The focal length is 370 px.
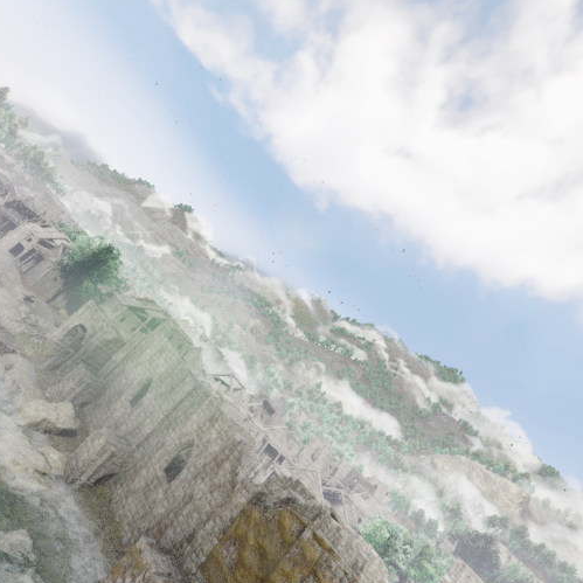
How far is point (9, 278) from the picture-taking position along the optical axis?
4895cm

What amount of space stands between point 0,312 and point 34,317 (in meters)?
5.24

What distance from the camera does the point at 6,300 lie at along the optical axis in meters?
43.0

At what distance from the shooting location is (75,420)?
1182 inches

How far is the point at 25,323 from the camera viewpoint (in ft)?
138

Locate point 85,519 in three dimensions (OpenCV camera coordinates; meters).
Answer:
(-13.39, 14.57, 24.64)

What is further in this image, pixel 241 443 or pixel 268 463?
pixel 268 463

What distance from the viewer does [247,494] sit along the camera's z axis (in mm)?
23396

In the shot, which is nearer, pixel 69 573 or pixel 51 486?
pixel 69 573

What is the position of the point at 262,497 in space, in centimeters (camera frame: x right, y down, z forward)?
(-194, 1239, 2393)

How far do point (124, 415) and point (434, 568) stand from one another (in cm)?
4511

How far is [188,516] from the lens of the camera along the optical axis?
960 inches

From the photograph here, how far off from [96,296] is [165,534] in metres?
42.2

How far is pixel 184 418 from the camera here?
29173 mm

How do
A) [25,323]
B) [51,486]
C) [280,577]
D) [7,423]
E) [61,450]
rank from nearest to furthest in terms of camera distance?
[280,577] → [51,486] → [7,423] → [61,450] → [25,323]

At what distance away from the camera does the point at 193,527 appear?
23852 millimetres

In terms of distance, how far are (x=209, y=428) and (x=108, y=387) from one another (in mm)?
13237

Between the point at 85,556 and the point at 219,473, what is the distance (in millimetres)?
8516

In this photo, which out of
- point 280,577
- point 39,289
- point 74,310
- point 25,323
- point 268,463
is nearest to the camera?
point 280,577

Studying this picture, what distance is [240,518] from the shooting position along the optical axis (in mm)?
22985

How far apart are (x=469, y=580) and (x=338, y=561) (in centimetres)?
3085

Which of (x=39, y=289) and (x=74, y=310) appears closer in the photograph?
(x=39, y=289)

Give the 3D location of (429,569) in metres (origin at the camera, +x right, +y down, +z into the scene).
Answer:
(17.12, 34.98, 52.38)
